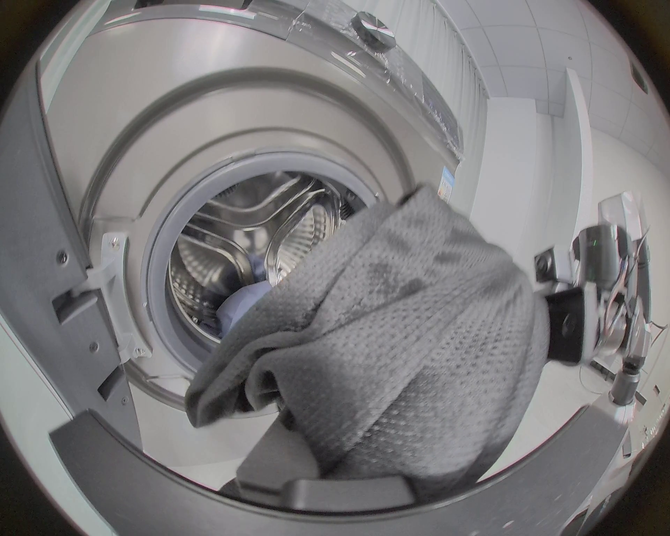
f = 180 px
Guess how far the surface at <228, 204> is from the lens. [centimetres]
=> 35.9 cm.
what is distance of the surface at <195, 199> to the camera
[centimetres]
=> 11.4 cm.
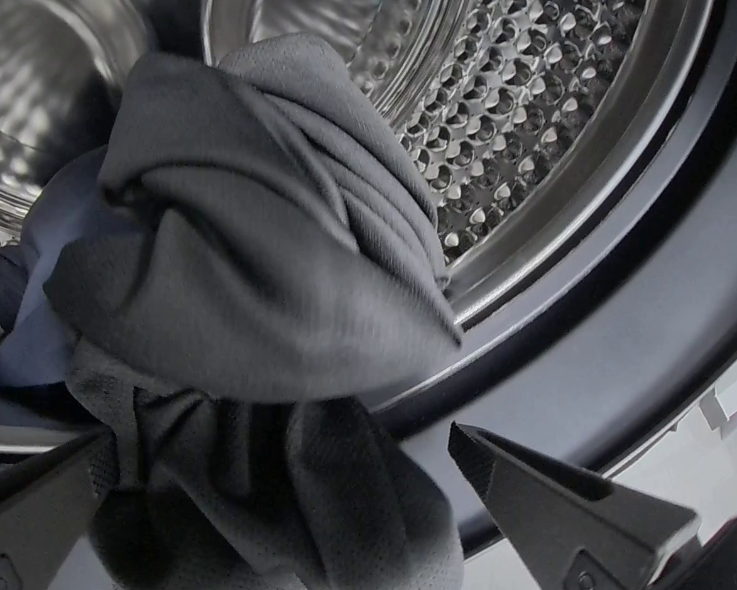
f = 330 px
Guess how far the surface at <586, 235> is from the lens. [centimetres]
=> 9.6 cm.
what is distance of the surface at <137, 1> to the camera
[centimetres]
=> 11.1 cm.
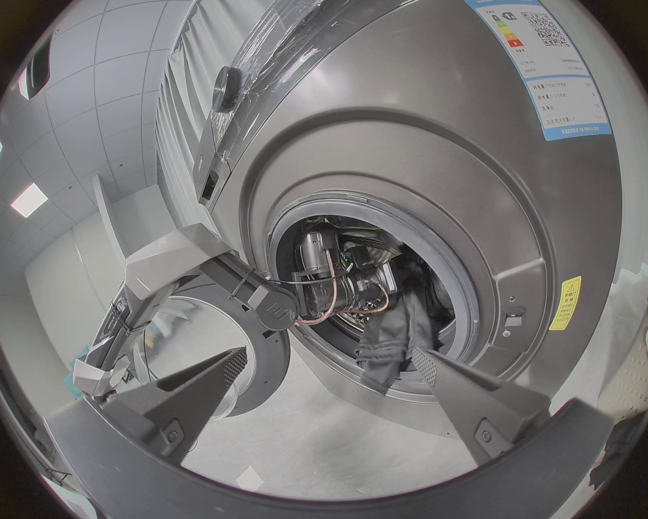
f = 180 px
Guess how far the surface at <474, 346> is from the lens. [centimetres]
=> 13.9 cm.
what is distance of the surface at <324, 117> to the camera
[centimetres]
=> 11.9 cm.
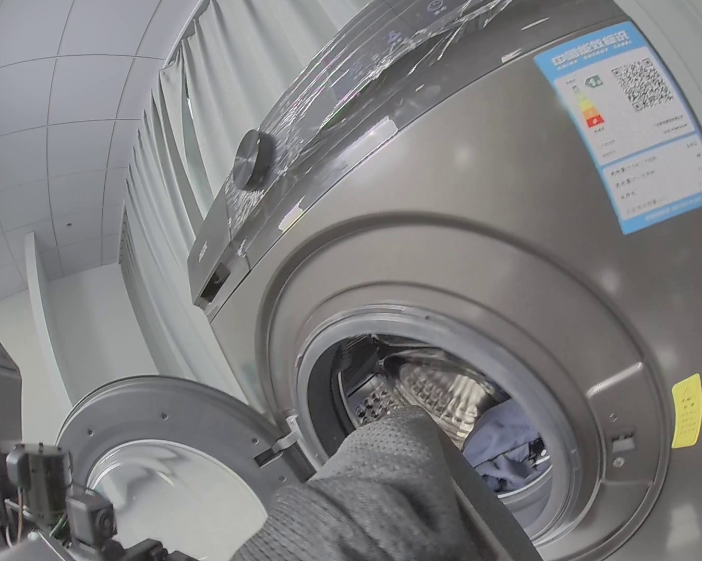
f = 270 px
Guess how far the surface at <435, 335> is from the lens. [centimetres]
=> 17.9 cm.
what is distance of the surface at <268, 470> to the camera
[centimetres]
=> 31.5 cm.
